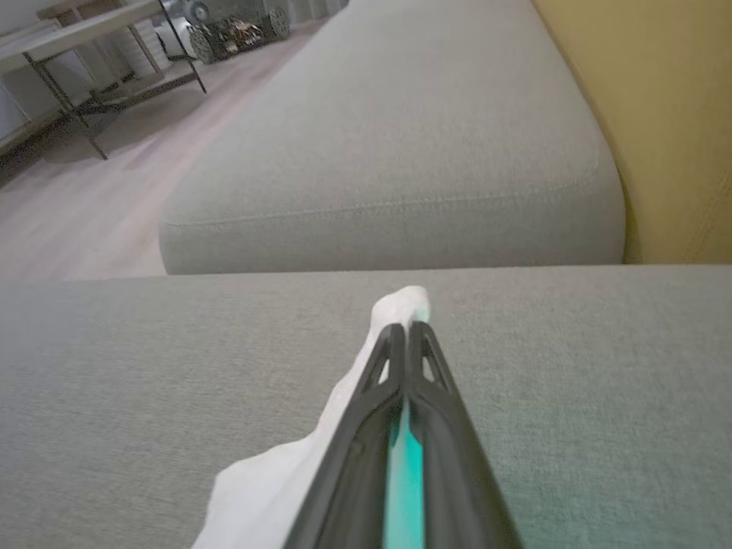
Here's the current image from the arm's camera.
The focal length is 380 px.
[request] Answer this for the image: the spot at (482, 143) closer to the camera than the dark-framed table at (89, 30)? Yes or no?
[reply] Yes.
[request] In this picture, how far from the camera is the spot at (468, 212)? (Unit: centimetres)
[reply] Looks like 37.0 cm.
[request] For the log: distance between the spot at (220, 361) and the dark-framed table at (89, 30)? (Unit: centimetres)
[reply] It comes to 202.1 cm.
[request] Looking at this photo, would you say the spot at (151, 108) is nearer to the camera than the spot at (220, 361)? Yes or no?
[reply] No.
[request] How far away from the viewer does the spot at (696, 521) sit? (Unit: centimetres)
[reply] Around 11.0 cm.
